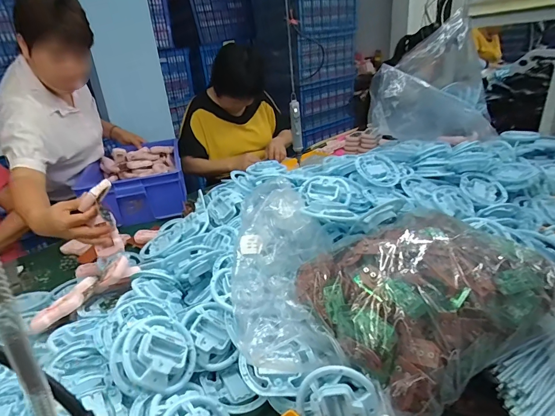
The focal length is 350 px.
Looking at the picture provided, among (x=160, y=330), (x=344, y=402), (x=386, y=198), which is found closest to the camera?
(x=344, y=402)

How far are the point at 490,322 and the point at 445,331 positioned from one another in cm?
6.8

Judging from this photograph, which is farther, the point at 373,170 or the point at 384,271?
the point at 373,170

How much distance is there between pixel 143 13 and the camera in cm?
211.0

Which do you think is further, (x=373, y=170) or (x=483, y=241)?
(x=373, y=170)

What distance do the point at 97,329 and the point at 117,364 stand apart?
72mm

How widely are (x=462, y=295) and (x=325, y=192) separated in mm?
305

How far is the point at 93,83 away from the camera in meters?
2.228

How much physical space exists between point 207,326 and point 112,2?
2222 millimetres

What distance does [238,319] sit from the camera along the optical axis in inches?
20.24

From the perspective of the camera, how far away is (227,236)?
0.712 metres

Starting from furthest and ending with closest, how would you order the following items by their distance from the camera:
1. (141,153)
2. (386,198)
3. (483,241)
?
(141,153) > (386,198) > (483,241)

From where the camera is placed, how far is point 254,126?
57.35 inches

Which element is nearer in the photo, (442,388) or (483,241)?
(442,388)

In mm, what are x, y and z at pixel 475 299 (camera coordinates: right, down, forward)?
(253, 118, 469)

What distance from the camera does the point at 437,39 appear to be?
116.0 cm

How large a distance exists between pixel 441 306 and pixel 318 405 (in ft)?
0.637

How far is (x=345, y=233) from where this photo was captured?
2.200ft

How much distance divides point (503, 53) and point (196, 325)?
2292 millimetres

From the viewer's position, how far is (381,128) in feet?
3.953

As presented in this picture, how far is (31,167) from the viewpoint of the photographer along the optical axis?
86.7 cm

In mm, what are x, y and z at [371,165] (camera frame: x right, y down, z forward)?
(212, -98, 817)

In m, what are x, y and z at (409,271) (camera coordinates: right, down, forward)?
(0.174, 0.085, 0.479)
